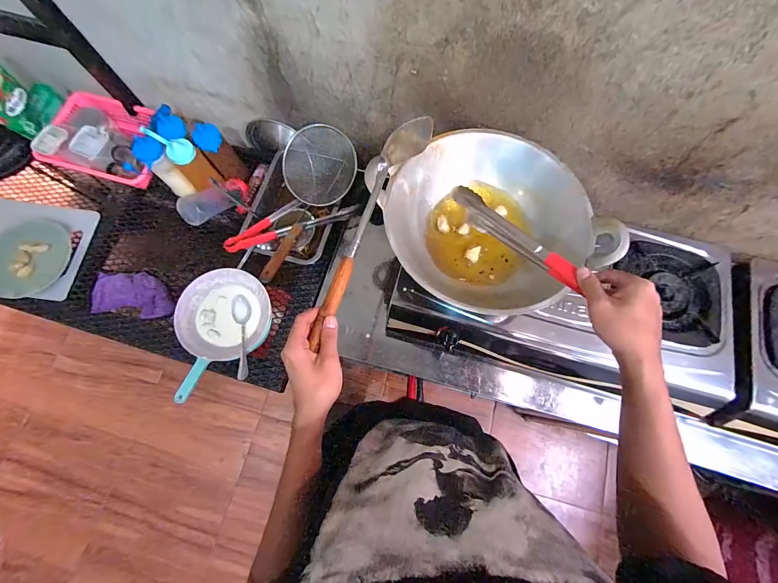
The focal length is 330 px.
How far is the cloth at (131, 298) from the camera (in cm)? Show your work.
Opposite edges: (90, 301), (173, 301)
Actual size across the view ~ 20.6 cm
Size in pixels = 173 - 90 = 83 px
Distance = focal length * actual size / size in pixels = 330 * 20.6 / 83 = 81.9 cm
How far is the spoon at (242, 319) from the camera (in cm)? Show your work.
Opposite edges: (241, 294), (241, 380)
Actual size across the view ~ 18.7 cm
Size in pixels = 380 - 294 = 86 px
Distance = focal length * actual size / size in pixels = 330 * 18.7 / 86 = 71.8 cm
